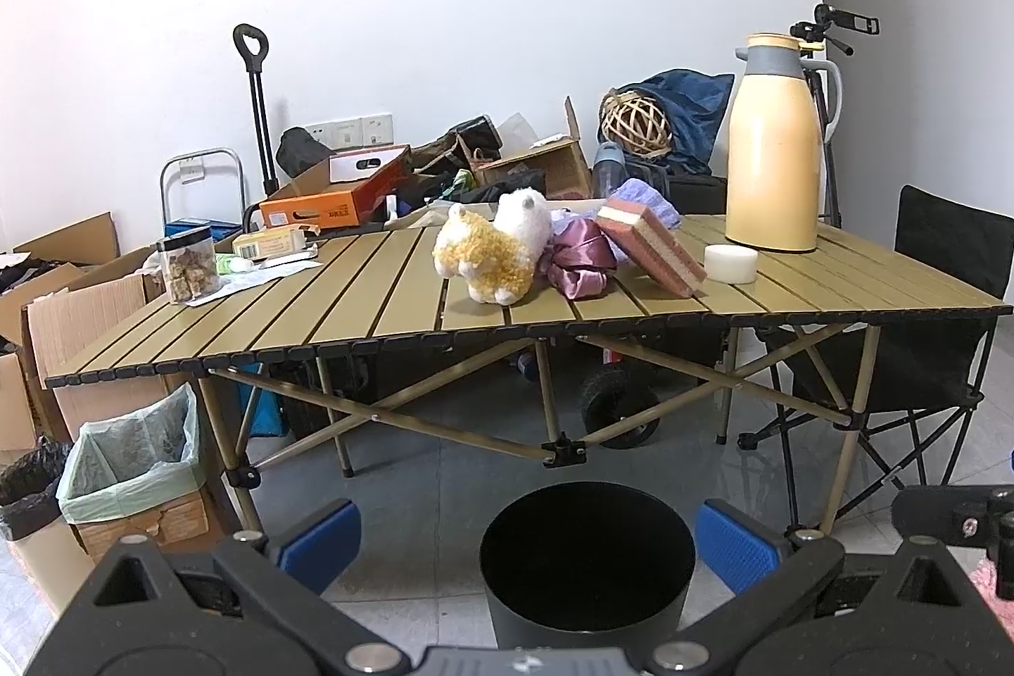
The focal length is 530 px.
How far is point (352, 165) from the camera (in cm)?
119.9
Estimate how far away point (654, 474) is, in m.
1.046
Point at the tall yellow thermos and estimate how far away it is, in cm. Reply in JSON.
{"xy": [772, 144], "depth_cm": 61.2}
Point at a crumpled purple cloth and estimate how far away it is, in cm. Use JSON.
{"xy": [578, 256], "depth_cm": 48.6}
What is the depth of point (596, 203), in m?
0.973
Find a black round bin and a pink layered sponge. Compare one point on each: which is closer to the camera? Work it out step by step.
Black round bin: at (586, 566), depth ~ 64.7 cm
Pink layered sponge: at (650, 248), depth ~ 45.2 cm
Comparison: 45.2 < 64.7
Closer: pink layered sponge
